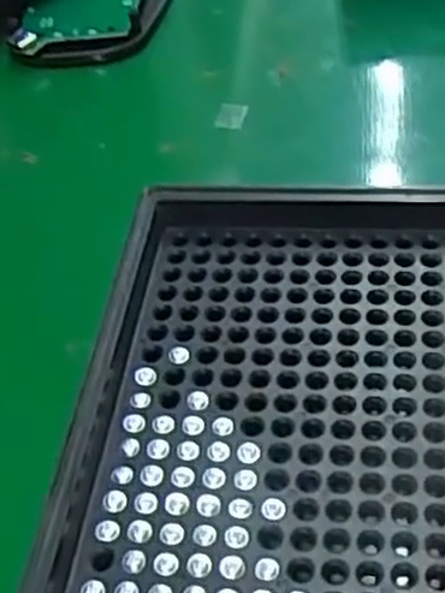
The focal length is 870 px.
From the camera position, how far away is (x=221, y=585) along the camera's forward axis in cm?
15.0

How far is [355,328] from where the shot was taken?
186mm

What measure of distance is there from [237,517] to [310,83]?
0.533 feet

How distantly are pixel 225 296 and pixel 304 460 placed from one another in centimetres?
4.8

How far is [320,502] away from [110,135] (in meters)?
0.151

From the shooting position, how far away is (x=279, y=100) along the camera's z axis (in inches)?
10.84

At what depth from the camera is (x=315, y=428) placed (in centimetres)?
17.0

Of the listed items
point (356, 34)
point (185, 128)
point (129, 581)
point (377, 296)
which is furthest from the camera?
point (356, 34)

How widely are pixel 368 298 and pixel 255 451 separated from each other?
0.150ft

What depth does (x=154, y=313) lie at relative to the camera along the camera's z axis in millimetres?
196

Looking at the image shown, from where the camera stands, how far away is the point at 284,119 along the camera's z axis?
270mm

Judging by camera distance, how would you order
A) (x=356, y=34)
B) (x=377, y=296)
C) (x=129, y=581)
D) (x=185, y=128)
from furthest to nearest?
(x=356, y=34)
(x=185, y=128)
(x=377, y=296)
(x=129, y=581)

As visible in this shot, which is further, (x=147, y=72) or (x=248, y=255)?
(x=147, y=72)

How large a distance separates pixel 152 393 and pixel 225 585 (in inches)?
1.81

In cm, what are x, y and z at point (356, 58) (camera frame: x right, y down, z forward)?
(4.4, -7.8, 28.5)

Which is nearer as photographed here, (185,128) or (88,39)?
(185,128)

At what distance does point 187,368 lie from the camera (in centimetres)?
18.4

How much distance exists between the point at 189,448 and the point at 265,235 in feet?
0.203

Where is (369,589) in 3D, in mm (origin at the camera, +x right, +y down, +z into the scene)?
(25, 50, 145)

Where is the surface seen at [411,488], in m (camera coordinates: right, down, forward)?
(0.035, 0.036, 0.157)

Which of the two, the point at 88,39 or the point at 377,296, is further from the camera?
the point at 88,39

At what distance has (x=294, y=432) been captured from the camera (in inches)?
6.68

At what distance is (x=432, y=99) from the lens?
26.2cm
